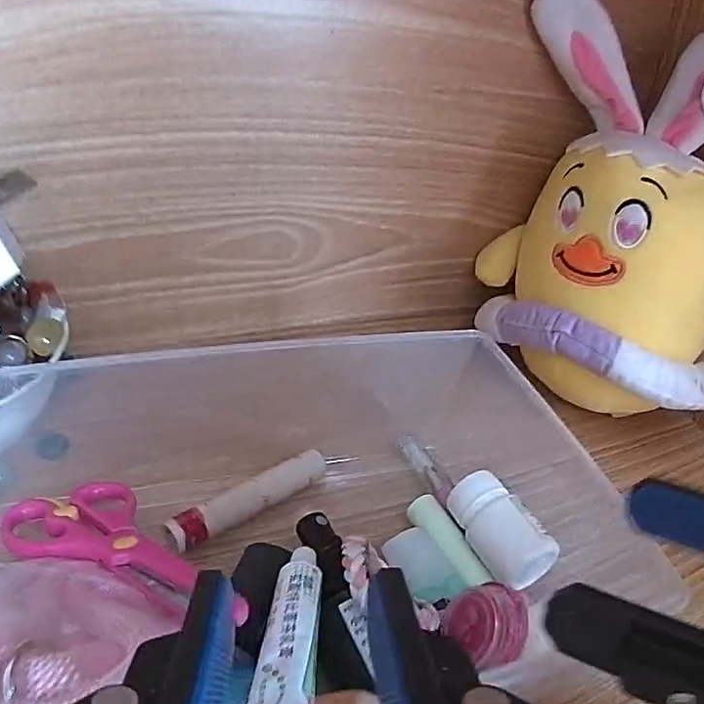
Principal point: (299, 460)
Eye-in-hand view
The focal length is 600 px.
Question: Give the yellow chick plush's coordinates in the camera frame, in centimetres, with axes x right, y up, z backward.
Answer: (17.9, 10.0, -28.8)

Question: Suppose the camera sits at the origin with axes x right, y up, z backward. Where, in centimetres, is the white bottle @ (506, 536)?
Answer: (8.2, -4.0, -22.9)

